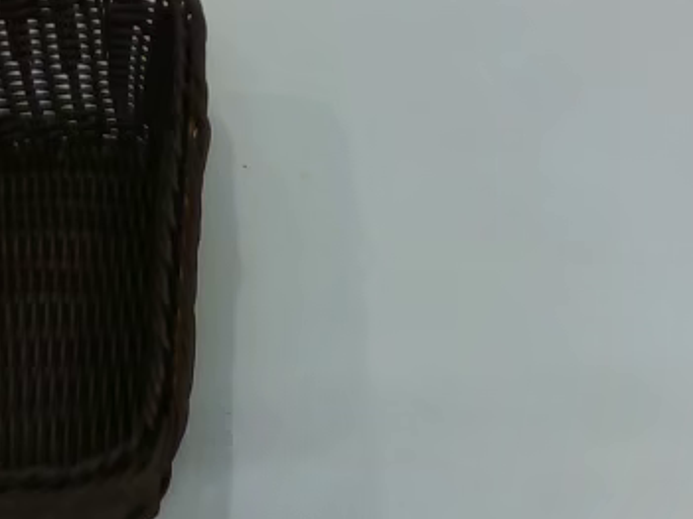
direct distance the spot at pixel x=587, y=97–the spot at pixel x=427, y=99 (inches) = 3
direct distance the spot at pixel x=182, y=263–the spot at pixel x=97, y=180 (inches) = 7
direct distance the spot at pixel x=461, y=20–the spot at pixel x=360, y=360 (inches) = 9
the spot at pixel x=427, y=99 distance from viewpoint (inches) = 26
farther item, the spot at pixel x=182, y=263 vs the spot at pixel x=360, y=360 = spot at pixel x=360, y=360
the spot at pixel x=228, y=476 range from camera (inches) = 20
